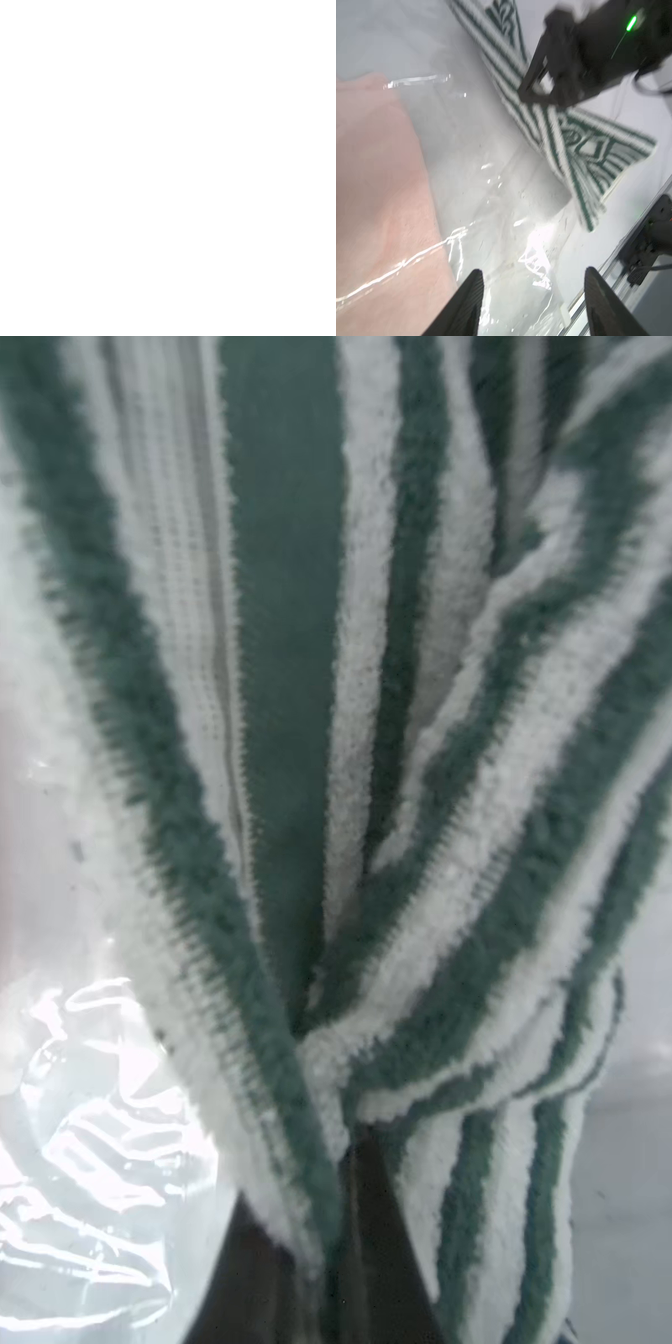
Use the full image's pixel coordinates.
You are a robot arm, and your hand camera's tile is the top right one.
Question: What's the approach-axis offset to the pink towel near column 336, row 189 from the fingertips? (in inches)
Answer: 4.3

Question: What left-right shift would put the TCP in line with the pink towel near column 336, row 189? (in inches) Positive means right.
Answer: -8.0

